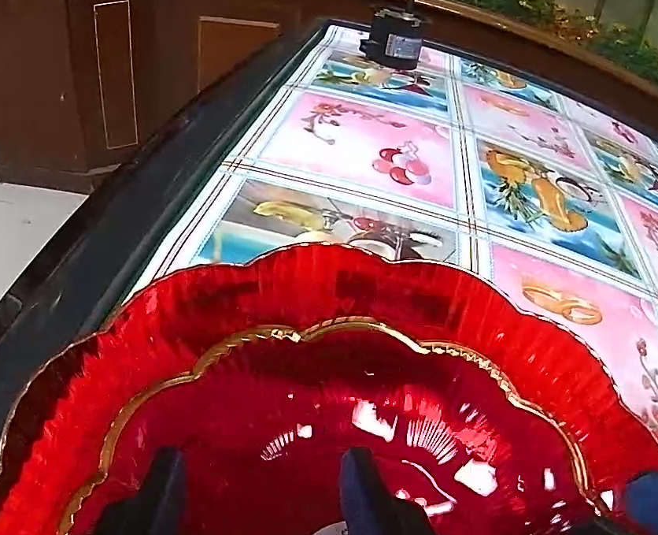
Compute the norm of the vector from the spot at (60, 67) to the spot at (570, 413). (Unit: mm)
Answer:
Approximately 1449 millimeters.
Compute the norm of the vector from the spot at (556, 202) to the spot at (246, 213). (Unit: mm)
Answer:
Approximately 231 millimeters.
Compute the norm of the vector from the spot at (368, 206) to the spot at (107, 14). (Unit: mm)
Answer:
Approximately 1246 millimeters.
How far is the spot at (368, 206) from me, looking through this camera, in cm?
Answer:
I'd estimate 28 centimeters.
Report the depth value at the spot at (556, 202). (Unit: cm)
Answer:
34 centimeters.
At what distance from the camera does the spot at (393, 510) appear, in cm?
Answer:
9 centimeters from the camera.
